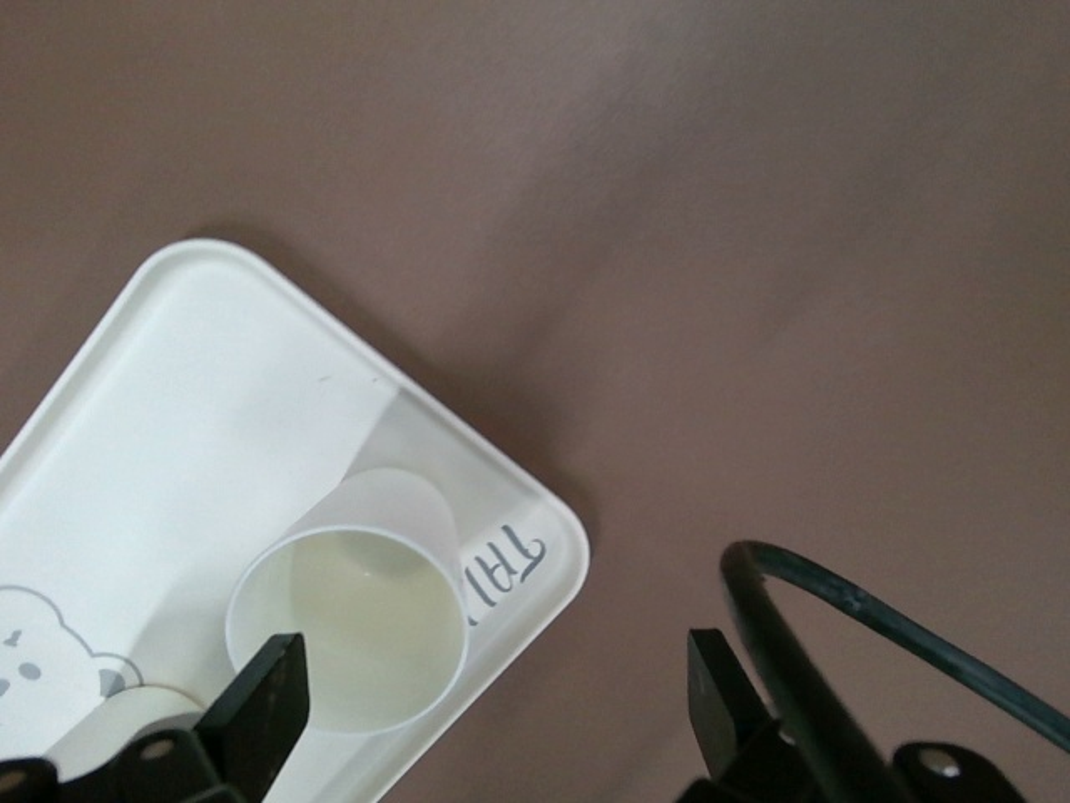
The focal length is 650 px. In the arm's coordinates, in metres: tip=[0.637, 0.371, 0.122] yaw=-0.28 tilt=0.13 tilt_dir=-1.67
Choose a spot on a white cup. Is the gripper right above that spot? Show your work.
White cup: at (361, 577)
Going straight down, the gripper lands at: (504, 474)
Gap right in the image ≈ -0.064 m
Gap up in the image ≈ -0.048 m
Image right, in the arm's axes = (cos(yaw), sin(yaw)) = (cos(-0.28), sin(-0.28)) = (0.961, -0.276)
Image up, in the arm's axes = (-sin(yaw), cos(yaw)) = (0.276, 0.961)
Move = gap right · image right + gap up · image up = -0.064 · (0.961, -0.276) + (-0.048) · (0.276, 0.961) = (-0.075, -0.028) m
New position = tip + move = (0.637, 0.371) + (-0.075, -0.028) = (0.562, 0.343) m
Length of the move = √((-0.075)² + (-0.028)²) = 0.080 m
Lined up (within 0.02 m)? 0.080 ≥ 0.02, so no
